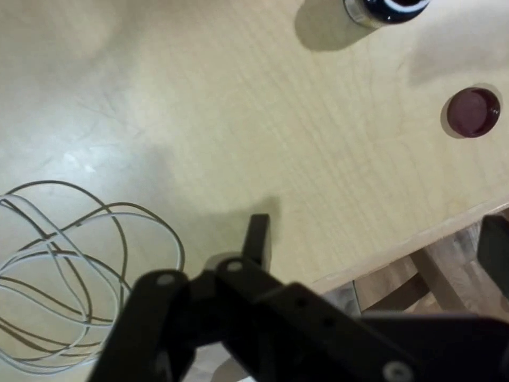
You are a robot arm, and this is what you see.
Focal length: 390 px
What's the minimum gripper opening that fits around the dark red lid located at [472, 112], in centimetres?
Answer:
4.4 cm.
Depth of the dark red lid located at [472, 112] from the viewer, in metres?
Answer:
0.324 m.
